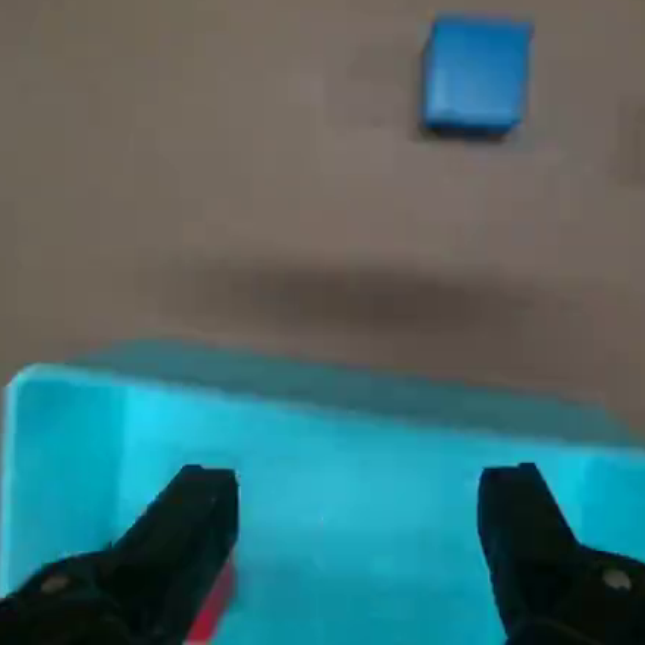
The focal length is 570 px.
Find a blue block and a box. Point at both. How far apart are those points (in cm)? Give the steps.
Blue block: at (476, 56), depth ≈ 28.0 cm
Box: at (359, 465), depth ≈ 36.2 cm
Difference across the image ≈ 23.4 cm
Depth difference = 36.2 - 28.0 = 8.2 cm
Distance = √(difference across the image² + depth difference²) = √(23.4² + 8.2²) = 24.8 cm
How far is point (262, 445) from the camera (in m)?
0.36
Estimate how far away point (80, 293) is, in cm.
34.3
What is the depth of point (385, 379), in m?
0.34
